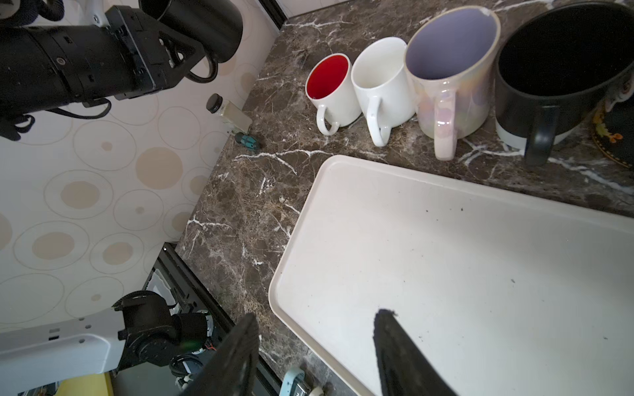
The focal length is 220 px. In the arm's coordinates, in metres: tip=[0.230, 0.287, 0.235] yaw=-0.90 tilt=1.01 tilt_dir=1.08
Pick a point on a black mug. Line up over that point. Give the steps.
Black mug: pixel (564, 58)
Spot straight below the gripper: (413, 309)
Offset right in the image: about 0.186 m
Offset up in the image: about 0.207 m
Image right, in the arm's axes = (cos(yaw), sin(yaw)) = (cos(-0.90), sin(-0.90)) = (0.622, -0.783)
Image up, in the arm's axes = (-sin(yaw), cos(yaw)) = (0.783, 0.622)
Move = offset right * image right + offset up * image up = 0.186 * (0.622, -0.783) + 0.207 * (0.783, 0.622) = (0.278, -0.017) m
New position = tip + move = (0.230, 0.287) + (0.278, -0.017) = (0.508, 0.270) m
Length of the move = sqrt(0.278^2 + (-0.017)^2) = 0.279 m
Lined up before moving (within 0.02 m)? 0.279 >= 0.02, so no
